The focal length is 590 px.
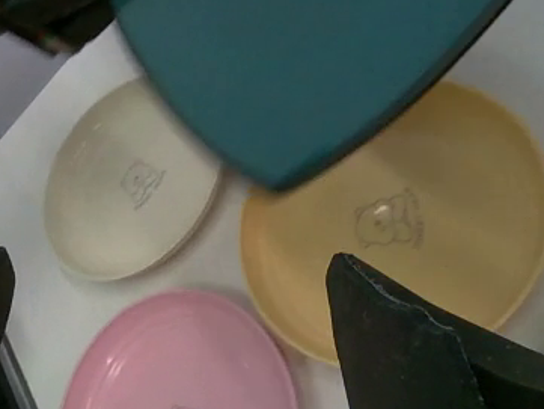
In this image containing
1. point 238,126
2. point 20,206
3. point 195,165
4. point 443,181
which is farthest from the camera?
point 20,206

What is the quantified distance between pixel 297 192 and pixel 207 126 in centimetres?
21.9

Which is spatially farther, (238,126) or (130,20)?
(130,20)

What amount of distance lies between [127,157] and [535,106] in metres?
0.337

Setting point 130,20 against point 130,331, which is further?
point 130,331

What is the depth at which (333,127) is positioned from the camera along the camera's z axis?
195 mm

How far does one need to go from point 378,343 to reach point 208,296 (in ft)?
1.041

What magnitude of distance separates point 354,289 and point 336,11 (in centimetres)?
10.8

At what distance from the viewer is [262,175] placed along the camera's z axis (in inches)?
8.35

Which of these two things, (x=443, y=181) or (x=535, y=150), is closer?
(x=535, y=150)

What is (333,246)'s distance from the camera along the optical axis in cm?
41.6

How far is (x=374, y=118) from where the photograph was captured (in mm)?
188

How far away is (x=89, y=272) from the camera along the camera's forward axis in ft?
1.629

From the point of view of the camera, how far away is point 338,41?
199 mm

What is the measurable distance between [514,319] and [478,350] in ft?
0.942

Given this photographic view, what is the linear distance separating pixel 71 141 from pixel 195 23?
14.07 inches

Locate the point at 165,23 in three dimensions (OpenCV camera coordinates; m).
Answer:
(-0.049, -0.083, 0.267)

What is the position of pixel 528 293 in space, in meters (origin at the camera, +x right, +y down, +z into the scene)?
(0.136, 0.048, 0.335)

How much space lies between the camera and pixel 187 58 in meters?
0.249

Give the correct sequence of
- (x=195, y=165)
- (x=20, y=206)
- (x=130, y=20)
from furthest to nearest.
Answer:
(x=20, y=206), (x=195, y=165), (x=130, y=20)

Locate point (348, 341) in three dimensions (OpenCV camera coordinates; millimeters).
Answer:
(17, 31, 135)

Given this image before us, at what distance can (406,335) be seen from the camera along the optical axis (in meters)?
0.101

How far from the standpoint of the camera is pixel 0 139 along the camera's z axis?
668 mm
